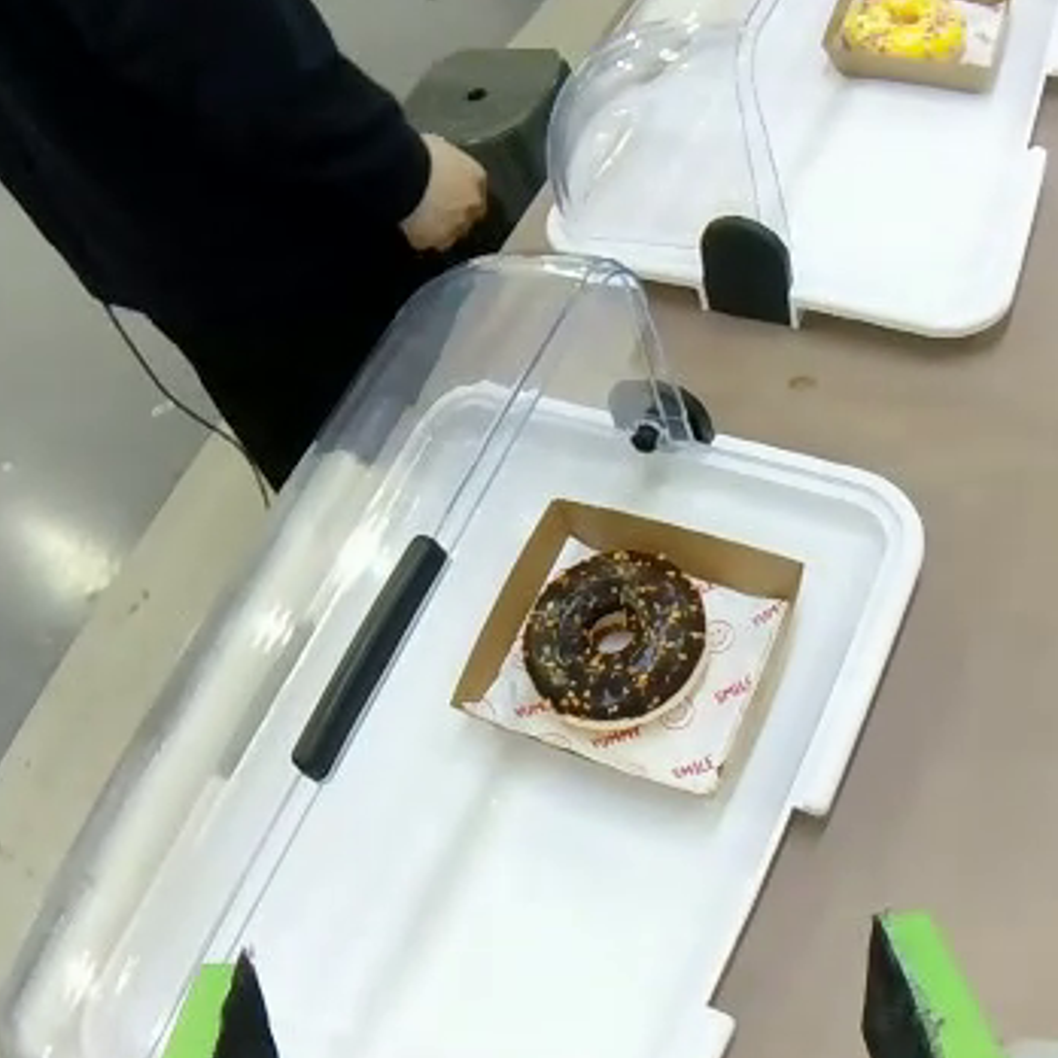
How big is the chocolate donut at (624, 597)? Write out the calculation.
Real size ≈ 9.0 cm
Opposite edges: (524, 638), (703, 638)
Size in pixels = 703 - 524 = 179 px
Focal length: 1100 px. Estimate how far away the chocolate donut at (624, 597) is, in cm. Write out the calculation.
Depth = focal length · real size / size in pixels = 1100 · 9.0 / 179 = 55.3 cm
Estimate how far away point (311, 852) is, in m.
0.549
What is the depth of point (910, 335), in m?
0.613
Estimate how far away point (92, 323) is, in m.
2.311
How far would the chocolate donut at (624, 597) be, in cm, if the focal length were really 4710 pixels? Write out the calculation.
Depth = focal length · real size / size in pixels = 4710 · 9.0 / 179 = 236.8 cm
